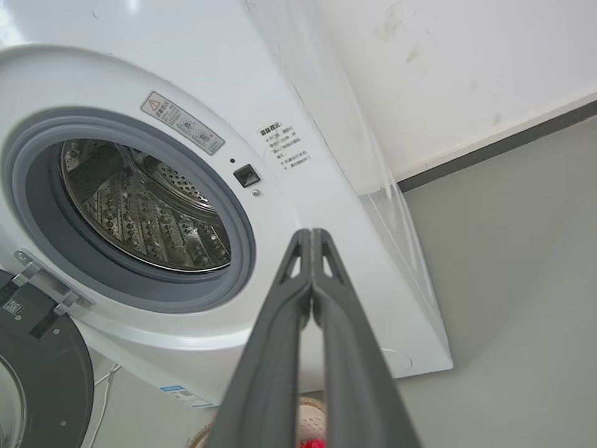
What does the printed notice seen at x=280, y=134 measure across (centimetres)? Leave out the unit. 3.2
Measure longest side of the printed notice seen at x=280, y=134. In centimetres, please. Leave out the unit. 4.6
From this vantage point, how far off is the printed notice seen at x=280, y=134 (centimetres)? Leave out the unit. 28.6
